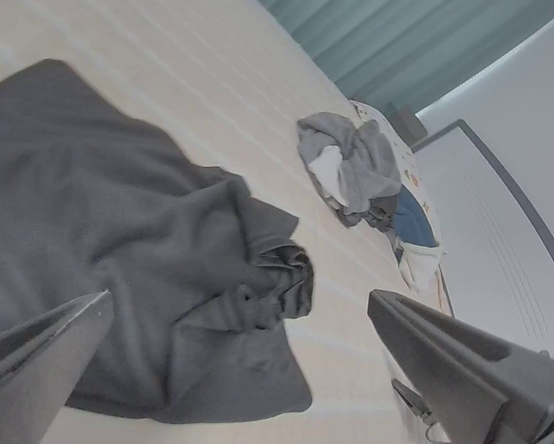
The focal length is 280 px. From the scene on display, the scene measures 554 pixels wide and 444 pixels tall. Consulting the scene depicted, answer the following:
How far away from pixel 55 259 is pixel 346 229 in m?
0.46

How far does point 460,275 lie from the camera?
3.197ft

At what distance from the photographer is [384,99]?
1635 millimetres

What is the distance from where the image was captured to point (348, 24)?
1.29 m

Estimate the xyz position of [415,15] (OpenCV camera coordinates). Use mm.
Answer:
(816, -1084, 1209)

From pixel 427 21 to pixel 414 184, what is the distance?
1.06 metres

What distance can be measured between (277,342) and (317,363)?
8.3cm

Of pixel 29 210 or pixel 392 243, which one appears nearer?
pixel 29 210

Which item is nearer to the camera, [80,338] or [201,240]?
[80,338]

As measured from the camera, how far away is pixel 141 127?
193 millimetres

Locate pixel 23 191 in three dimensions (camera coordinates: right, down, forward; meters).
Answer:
(-0.141, -0.011, 0.118)

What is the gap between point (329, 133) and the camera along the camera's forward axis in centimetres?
52.6

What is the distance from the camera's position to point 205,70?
0.36 m

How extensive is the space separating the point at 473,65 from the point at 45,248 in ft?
6.85

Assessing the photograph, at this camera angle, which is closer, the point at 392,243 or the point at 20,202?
the point at 20,202

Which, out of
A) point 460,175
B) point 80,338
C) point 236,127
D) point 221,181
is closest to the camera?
point 80,338

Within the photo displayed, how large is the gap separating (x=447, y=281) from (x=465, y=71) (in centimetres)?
132.2

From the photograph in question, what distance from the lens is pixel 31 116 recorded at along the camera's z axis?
0.13 m

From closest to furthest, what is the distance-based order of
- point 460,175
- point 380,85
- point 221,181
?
point 221,181, point 460,175, point 380,85

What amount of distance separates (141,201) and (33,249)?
0.233 ft

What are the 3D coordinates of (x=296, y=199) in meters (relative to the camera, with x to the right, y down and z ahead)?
(0.029, -0.032, 0.407)

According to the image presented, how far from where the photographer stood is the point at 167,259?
0.561 feet

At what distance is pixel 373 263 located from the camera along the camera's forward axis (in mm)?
552
